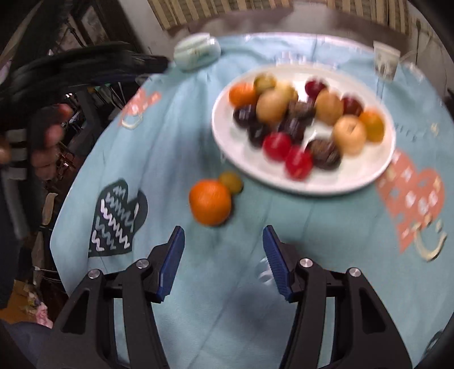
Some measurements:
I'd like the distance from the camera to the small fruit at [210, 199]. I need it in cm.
16.3 cm.
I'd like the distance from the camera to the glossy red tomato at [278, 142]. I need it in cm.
17.2 cm.
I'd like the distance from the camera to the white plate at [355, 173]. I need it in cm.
15.0 cm.
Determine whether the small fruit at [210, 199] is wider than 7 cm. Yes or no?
No.
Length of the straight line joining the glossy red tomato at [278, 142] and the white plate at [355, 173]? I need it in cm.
9.4 cm.
